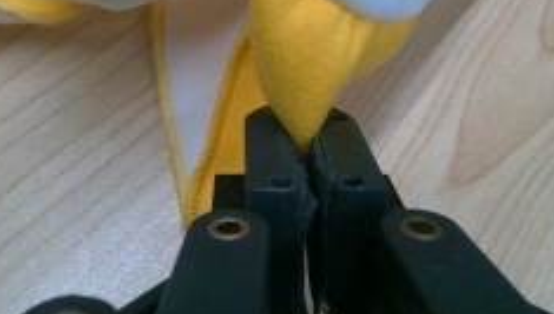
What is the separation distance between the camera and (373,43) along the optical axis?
9.1 cm

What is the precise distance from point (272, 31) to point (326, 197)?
0.029m

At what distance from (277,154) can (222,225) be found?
1.9cm

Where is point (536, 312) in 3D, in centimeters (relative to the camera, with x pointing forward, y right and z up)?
(5.8, 2.8, -1.7)

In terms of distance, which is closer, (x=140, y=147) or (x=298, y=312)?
(x=298, y=312)

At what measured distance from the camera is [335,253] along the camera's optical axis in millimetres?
80

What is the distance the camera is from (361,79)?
145mm

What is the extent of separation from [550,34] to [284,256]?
128mm

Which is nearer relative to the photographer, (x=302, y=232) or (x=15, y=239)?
(x=302, y=232)

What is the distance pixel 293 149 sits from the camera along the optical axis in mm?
90

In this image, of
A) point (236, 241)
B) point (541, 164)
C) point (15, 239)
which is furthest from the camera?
point (541, 164)

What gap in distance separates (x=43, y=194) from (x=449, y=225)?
0.093 m

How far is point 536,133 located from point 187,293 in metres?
0.123

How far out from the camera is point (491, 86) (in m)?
0.151

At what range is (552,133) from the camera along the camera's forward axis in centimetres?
14.8

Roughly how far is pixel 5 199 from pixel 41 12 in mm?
46

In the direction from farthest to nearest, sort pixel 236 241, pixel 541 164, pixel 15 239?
pixel 541 164, pixel 15 239, pixel 236 241

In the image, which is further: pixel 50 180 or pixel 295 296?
pixel 50 180

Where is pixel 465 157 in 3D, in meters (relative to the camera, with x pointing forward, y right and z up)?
(0.142, 0.051, 0.000)

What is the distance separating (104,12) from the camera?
14.0 cm

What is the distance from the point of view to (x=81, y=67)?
0.133m

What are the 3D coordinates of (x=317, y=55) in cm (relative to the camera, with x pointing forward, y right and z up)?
(8.6, 0.7, 1.7)

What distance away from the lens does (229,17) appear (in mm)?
146
